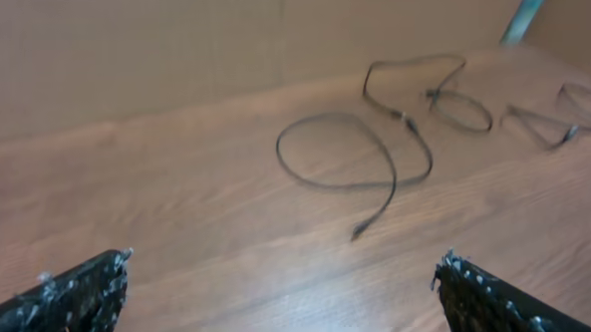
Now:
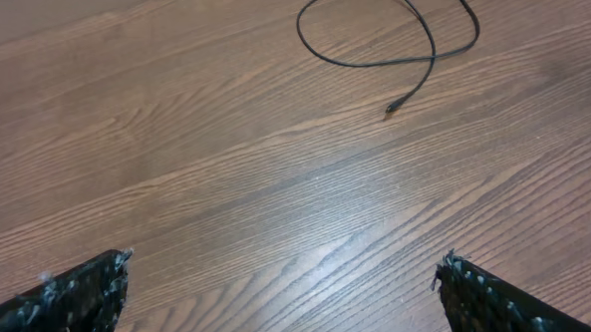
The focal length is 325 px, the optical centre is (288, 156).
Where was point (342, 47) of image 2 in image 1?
[315, 168]
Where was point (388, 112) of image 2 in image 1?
[355, 233]
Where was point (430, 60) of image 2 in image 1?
[392, 185]
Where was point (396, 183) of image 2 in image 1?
[362, 306]
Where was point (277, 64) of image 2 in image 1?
[256, 181]
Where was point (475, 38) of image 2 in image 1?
[430, 168]
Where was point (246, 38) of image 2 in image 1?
[230, 154]
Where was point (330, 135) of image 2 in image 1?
[301, 253]
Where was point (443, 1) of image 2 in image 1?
[401, 134]
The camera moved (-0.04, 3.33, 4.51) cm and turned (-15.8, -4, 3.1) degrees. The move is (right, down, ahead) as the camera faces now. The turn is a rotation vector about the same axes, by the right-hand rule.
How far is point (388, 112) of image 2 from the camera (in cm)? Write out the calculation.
In image 1: (355, 233)
Lens distortion: small
With the camera's turn undone = (355, 233) rotated by (15.8, 4, -3.1) degrees = (379, 138)
Shift in y = 138 − 112 = 26 px
Pixels from centre = 138 − 156 = -18 px
Depth = (focal length × move down − pixels from centre × move ahead) ÷ shift = (325 × 3.33 − (-18) × 4.51) ÷ 26 = (1082.25 − (-81.18)) ÷ 26 = 1163.43 ÷ 26 = 44.7 cm
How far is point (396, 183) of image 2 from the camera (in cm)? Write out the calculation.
In image 1: (362, 306)
Lens distortion: small
With the camera's turn undone = (362, 306) rotated by (15.8, 4, -3.1) degrees = (385, 205)
Shift in y = 205 − 183 = 22 px
Pixels from centre = 205 − 156 = 49 px
Depth = (focal length × move down − pixels from centre × move ahead) ÷ shift = (325 × 3.33 − 49 × 4.51) ÷ 22 = (1082.25 − 220.99) ÷ 22 = 861.26 ÷ 22 = 39.1 cm
